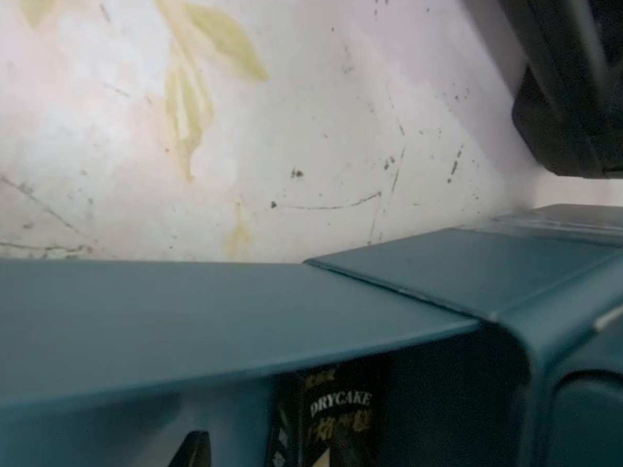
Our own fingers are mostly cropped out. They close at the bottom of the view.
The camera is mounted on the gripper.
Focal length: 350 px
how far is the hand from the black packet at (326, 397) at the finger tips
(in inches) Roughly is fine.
roughly 1 inch
